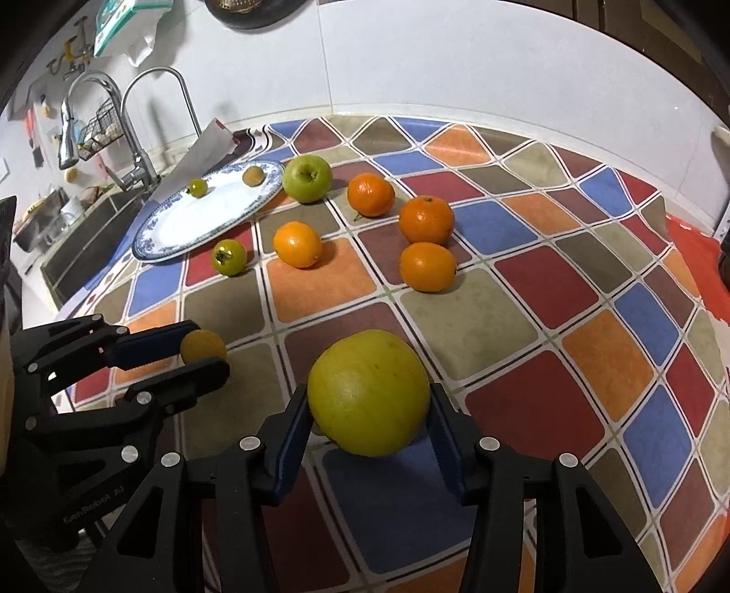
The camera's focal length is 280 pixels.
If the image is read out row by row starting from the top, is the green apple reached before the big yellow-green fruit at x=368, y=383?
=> yes
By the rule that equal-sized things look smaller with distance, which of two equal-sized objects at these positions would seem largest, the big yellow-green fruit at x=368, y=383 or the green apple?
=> the big yellow-green fruit
